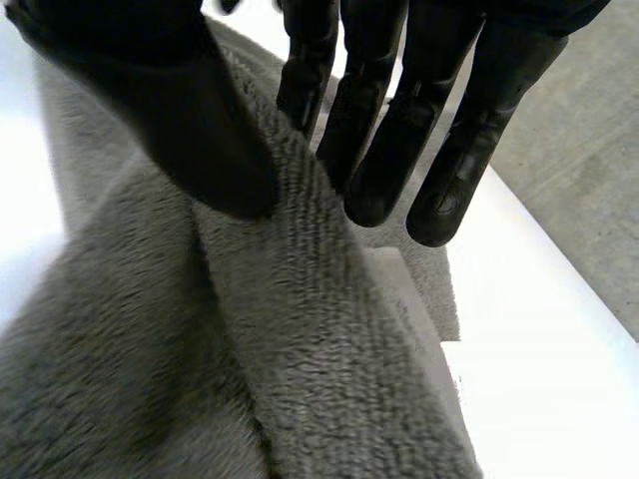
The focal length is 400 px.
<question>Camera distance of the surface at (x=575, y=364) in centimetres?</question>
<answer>approximately 36.1 centimetres</answer>
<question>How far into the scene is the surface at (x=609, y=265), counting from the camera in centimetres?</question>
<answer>approximately 56.4 centimetres</answer>
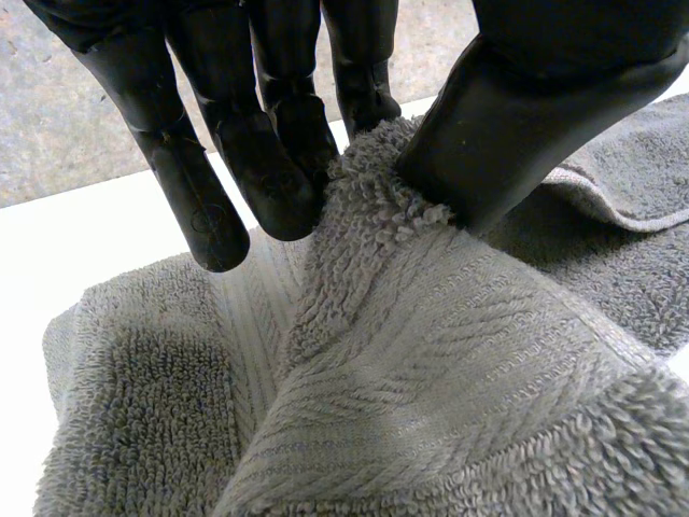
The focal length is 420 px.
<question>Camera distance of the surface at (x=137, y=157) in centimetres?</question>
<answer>approximately 57.0 centimetres</answer>
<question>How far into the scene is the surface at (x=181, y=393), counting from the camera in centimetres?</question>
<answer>approximately 13.1 centimetres</answer>
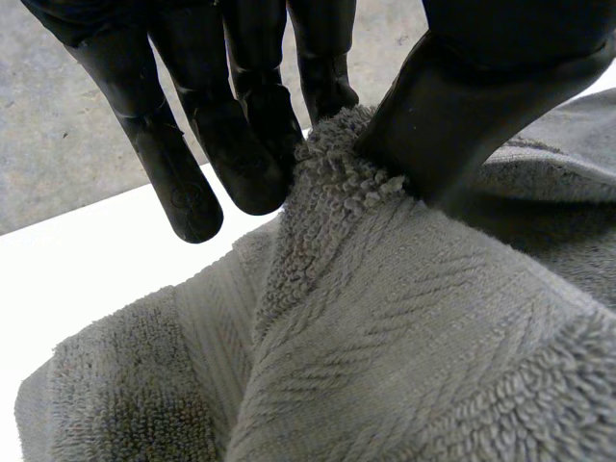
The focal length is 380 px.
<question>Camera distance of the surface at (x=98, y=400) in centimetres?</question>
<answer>approximately 12.6 centimetres</answer>
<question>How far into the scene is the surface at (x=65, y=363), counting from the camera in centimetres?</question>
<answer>approximately 14.1 centimetres</answer>
